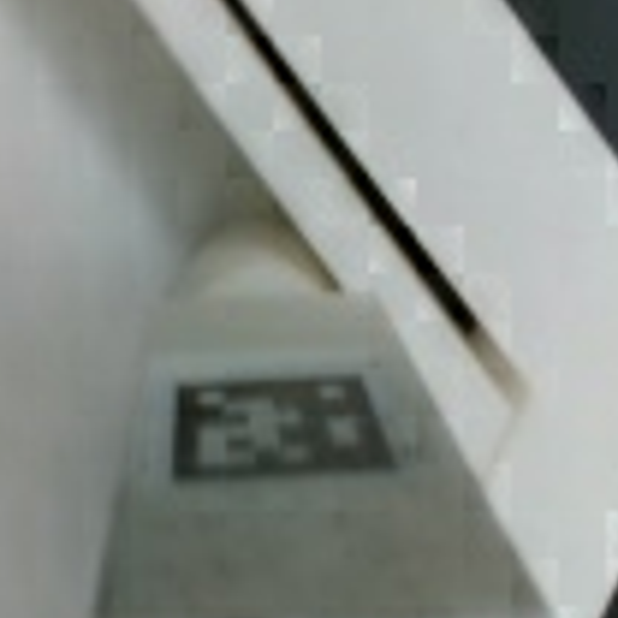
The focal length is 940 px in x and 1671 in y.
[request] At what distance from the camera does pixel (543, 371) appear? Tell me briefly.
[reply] Around 0.132 meters.
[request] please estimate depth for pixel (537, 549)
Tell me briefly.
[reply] Around 0.134 meters.
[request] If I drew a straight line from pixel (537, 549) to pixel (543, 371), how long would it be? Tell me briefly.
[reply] That's roughly 0.014 meters.
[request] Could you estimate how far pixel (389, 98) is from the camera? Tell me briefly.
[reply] Close to 0.125 meters.
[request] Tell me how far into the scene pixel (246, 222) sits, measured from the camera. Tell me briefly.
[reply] Pixel (246, 222) sits about 0.149 meters away.
